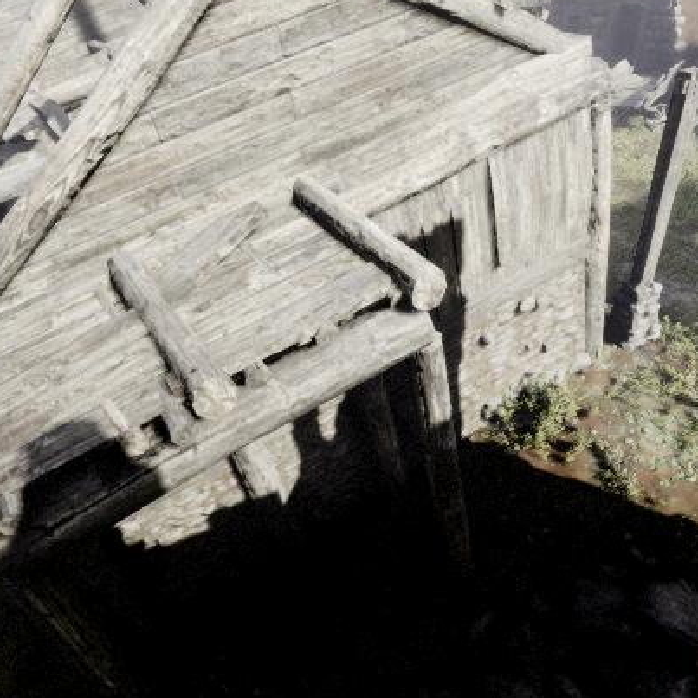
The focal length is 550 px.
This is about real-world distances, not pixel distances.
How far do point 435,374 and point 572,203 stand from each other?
4840mm

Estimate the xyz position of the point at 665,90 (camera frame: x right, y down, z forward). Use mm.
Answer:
(10131, -8093, 19698)

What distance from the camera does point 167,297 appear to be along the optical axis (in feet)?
18.2

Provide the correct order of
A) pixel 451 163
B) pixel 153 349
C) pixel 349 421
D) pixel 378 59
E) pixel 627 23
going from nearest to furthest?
pixel 153 349
pixel 378 59
pixel 451 163
pixel 349 421
pixel 627 23

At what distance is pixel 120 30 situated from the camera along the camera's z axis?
1717cm

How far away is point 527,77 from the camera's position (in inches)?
311

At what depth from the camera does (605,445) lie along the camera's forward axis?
9947mm

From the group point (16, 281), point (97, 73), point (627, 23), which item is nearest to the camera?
point (16, 281)

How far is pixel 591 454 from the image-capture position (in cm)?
985

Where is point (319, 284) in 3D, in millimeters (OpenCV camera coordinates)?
(-306, -605, 5675)

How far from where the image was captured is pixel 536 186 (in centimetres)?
870

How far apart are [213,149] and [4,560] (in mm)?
4491

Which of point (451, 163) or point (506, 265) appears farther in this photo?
point (506, 265)

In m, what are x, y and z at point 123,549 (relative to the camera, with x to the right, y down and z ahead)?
(-3.28, 2.93, 7.57)

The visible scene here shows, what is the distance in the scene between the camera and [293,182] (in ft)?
22.1

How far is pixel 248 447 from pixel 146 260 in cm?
280

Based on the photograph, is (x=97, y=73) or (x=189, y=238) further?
(x=97, y=73)

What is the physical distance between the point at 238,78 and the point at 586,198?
6.00 m

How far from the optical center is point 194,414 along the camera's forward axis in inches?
194

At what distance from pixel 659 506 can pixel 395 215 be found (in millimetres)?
6187

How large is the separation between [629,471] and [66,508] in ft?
28.8

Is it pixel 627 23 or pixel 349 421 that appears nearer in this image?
pixel 349 421

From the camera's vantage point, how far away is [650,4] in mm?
21152
